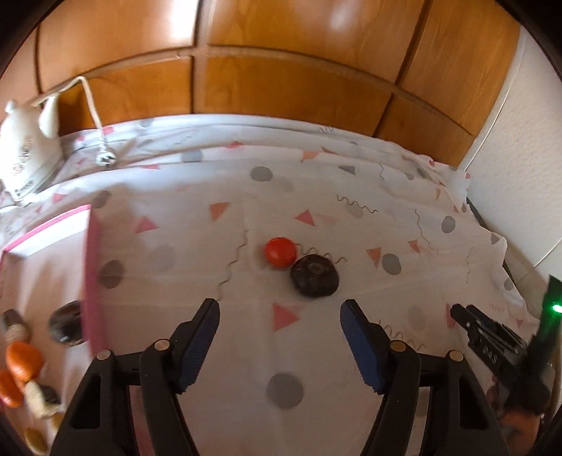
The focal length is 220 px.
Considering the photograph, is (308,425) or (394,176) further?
(394,176)

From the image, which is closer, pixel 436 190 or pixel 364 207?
pixel 364 207

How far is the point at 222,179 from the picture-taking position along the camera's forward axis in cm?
25.8

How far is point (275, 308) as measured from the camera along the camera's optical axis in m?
0.179

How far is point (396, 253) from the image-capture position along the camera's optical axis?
0.814 feet

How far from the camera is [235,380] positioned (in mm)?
135

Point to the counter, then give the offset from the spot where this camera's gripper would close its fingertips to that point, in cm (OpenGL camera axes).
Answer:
(351, 196), offset (10.6, 10.4, -16.6)

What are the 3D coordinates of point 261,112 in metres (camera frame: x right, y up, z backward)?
(-0.033, 0.245, -0.345)

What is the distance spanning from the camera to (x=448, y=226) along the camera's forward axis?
0.891ft

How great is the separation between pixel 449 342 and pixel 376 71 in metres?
0.464

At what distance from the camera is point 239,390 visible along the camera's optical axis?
0.131 m

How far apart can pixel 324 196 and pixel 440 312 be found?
22.1cm

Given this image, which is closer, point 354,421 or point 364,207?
point 354,421

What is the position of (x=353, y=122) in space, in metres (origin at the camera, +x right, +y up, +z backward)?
(0.155, 0.255, -0.379)

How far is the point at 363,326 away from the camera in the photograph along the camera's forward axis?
0.079 metres

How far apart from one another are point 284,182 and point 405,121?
1.190 ft

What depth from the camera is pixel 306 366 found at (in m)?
0.152

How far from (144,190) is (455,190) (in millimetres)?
627
